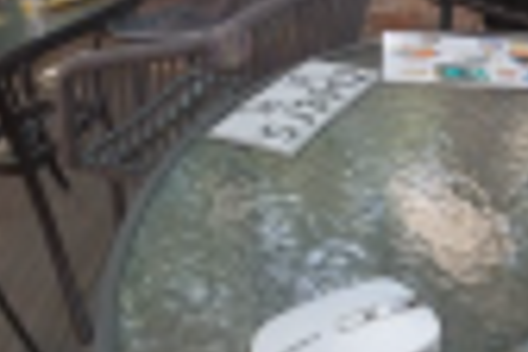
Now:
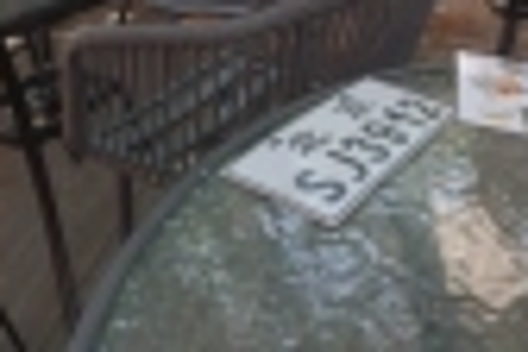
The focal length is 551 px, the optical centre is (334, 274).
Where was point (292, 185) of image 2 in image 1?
[259, 134]
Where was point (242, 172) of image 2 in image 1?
[218, 133]
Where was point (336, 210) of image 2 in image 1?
[293, 146]
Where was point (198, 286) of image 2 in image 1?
[200, 202]
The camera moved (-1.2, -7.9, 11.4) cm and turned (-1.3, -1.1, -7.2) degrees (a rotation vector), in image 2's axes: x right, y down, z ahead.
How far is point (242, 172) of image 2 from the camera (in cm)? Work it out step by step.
Same point in image 1: (218, 133)
Lens distortion: too large to triangulate
Depth ≈ 34.5 cm
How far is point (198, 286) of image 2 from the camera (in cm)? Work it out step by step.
Same point in image 1: (200, 202)
Lens distortion: small
Corrected for the turn = (200, 202) rotated by (1.3, 1.1, 7.2) degrees = (222, 174)
Disparity in y = 174 - 286 = -112 px
Pixels from centre = 174 - 274 = -100 px
Depth = (focal length * move down - pixels from centre * move ahead) / disparity = (551 * (-7.9) - (-100) * 11.4) / (-112) = (-4352.9 - (-1140)) / (-112) = -3212.9 / (-112) = 28.7 cm
